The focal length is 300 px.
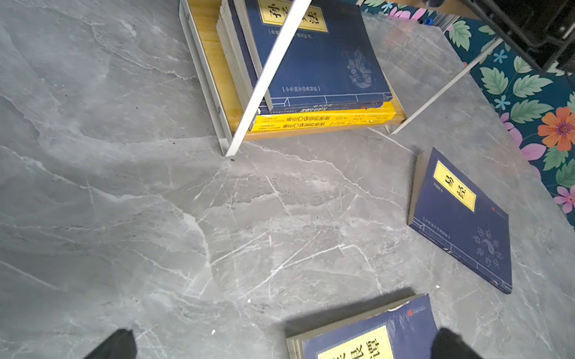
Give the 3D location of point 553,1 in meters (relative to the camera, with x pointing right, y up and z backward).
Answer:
(0.165, 0.104, -0.187)

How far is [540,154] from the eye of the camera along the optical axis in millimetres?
701

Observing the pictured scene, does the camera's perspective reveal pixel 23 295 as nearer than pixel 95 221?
Yes

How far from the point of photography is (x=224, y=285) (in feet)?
0.923

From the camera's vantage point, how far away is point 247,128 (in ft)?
0.966

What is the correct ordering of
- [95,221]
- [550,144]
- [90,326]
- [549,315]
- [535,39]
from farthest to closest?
1. [550,144]
2. [549,315]
3. [95,221]
4. [90,326]
5. [535,39]

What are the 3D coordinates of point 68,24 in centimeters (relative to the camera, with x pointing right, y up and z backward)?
(-23.8, 15.8, -32.2)

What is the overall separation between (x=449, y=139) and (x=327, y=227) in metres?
0.351

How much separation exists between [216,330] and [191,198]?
117 millimetres

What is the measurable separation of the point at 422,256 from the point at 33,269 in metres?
0.414

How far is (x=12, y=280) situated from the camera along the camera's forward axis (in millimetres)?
218

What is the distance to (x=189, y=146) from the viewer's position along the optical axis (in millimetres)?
323

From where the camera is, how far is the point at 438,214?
1.441 feet

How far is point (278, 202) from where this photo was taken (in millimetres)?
343

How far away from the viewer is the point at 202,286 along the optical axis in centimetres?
27.3

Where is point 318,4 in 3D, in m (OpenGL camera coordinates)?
(0.037, 0.196, -0.357)

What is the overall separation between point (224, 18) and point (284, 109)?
118mm

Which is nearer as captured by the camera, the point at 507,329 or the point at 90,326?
the point at 90,326

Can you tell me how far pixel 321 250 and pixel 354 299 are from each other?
0.202 ft

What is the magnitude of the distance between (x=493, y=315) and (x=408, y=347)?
0.176 m

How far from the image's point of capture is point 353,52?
14.52 inches

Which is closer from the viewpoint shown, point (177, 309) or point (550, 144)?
point (177, 309)

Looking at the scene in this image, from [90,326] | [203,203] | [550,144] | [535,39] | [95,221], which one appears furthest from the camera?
[550,144]
